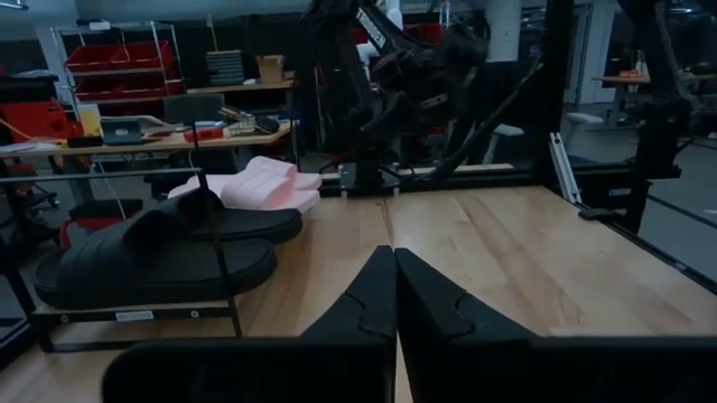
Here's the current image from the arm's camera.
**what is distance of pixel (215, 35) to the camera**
391.0 cm

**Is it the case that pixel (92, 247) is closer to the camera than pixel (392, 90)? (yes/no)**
Yes

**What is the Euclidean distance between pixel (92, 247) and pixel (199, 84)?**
425.4 cm

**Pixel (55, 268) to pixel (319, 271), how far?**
29.0 cm

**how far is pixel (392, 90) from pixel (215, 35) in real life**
410.0 cm

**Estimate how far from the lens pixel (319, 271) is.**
49.9 cm

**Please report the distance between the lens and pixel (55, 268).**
36.8 cm

